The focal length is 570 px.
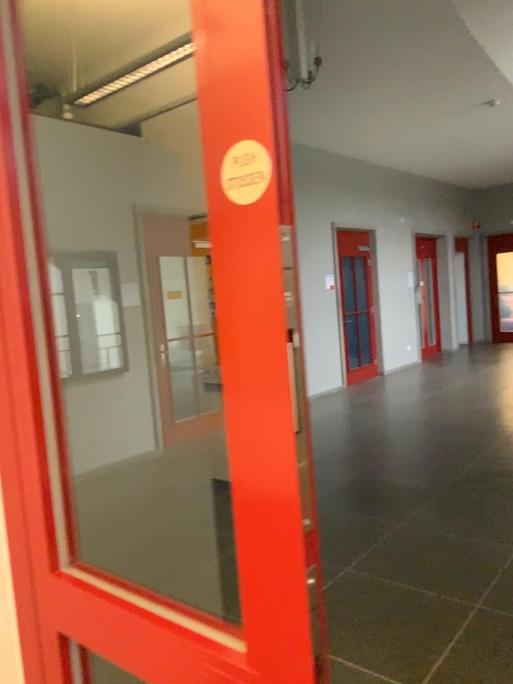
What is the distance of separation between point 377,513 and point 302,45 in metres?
2.96

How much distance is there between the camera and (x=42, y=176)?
1163 mm

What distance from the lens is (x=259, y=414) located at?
1.88 feet

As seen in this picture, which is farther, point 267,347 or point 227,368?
point 227,368

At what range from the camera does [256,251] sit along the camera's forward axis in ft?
1.81

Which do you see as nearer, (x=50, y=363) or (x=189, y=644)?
(x=189, y=644)

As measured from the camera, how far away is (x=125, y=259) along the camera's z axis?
1356 millimetres

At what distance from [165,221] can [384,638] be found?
199 centimetres

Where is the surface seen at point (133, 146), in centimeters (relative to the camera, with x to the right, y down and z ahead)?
(-30, -46, 137)

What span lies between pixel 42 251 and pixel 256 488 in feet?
1.78

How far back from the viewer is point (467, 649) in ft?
7.58

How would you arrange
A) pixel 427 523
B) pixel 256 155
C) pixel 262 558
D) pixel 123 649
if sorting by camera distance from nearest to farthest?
pixel 256 155
pixel 262 558
pixel 123 649
pixel 427 523

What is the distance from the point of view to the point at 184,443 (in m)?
1.49

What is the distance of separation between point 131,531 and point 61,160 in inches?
33.9

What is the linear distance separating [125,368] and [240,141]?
0.90 metres

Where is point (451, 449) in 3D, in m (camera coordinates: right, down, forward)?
(1.73, 1.01, 4.99)

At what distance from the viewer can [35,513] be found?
0.90 m

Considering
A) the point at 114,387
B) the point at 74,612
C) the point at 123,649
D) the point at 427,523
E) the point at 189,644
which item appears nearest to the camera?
the point at 189,644

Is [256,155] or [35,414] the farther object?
[35,414]

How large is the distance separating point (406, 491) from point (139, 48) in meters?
3.64

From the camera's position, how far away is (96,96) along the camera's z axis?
335cm

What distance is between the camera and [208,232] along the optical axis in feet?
1.96

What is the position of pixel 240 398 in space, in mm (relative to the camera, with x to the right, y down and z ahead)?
(-16, 66, 590)
